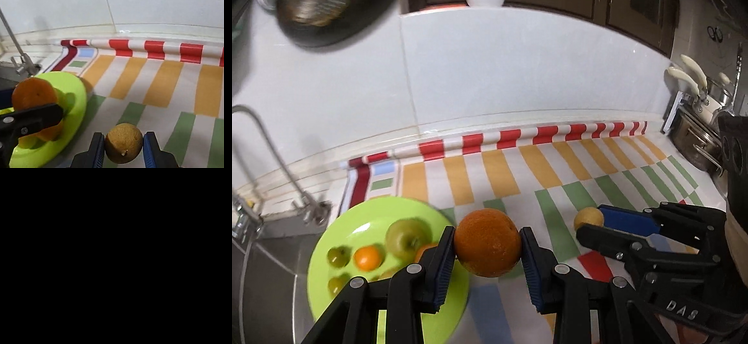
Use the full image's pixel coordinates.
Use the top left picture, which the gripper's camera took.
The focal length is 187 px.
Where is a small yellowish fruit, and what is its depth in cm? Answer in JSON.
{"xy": [124, 143], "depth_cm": 11.0}
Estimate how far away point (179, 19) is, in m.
0.29
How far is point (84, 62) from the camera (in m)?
0.39
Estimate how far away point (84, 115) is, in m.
0.28
